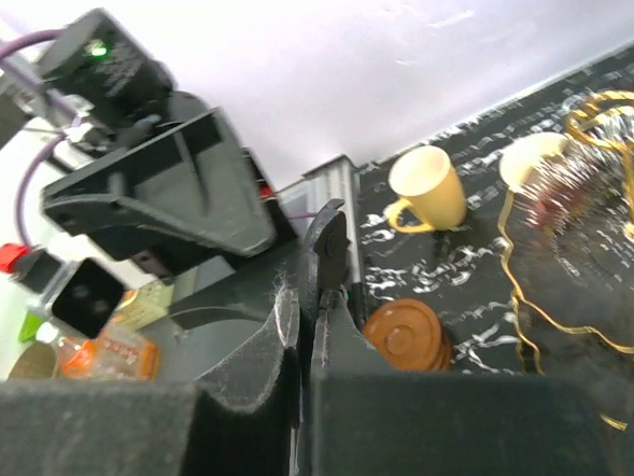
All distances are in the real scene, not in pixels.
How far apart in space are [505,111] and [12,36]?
740mm

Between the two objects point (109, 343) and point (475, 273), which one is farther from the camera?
point (109, 343)

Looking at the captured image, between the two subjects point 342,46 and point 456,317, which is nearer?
point 456,317

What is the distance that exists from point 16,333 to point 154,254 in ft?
7.970

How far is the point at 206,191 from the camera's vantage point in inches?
8.62

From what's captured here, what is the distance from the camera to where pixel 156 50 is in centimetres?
71.0

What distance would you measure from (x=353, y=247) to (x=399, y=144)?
232 millimetres

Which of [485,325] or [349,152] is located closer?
[485,325]

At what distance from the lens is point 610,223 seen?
0.284m

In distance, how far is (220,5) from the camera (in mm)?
658

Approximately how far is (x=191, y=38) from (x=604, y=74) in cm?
59.9

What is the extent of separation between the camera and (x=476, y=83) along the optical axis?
0.753 m

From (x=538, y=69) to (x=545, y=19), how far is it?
8.2 cm

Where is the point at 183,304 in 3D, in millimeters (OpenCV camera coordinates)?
(-86, 43, 305)

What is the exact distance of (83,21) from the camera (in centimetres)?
27.8

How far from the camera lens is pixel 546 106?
0.673 metres

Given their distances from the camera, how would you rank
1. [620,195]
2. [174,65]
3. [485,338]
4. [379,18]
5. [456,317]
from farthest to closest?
[174,65], [379,18], [456,317], [485,338], [620,195]

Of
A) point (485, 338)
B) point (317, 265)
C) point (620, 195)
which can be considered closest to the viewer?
point (317, 265)

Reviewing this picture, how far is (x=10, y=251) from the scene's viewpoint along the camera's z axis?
284 mm

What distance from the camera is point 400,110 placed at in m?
0.792

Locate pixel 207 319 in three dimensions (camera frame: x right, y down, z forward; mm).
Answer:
(-71, 53, 307)

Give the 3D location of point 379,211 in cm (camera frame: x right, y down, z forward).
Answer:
(10.2, -4.3, 75.2)

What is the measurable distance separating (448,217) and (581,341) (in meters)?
0.294
